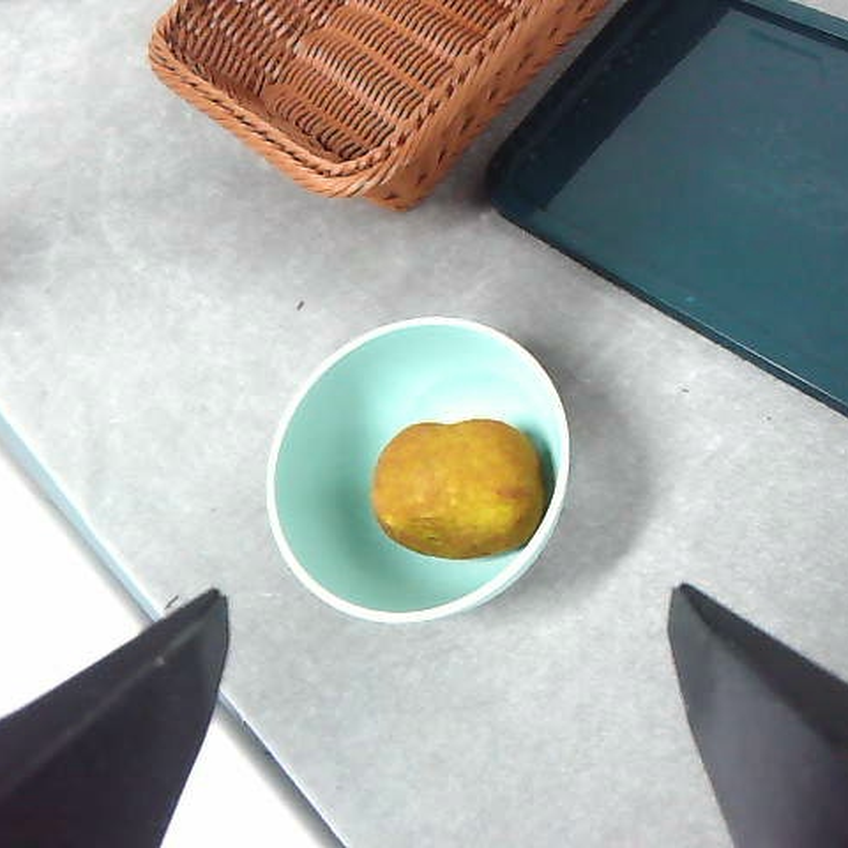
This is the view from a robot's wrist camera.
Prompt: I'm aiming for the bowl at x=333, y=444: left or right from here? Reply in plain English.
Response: In the photo, the bowl at x=333, y=444 is found to the left of the gripper.

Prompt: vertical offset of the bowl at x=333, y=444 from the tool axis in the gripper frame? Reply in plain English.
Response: For the arm to point straight at the bowl at x=333, y=444, its up/down shift in the tool frame is 6.1 centimetres down.

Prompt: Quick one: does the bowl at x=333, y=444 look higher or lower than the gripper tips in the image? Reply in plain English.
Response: The bowl at x=333, y=444 is higher in the image.

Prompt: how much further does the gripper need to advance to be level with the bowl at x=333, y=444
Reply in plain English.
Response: The fingertips would come level with the bowl at x=333, y=444 after a forward move of 21.2 centimetres.

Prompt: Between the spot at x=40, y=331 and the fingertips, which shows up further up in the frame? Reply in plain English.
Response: The spot at x=40, y=331 is further up in the frame.

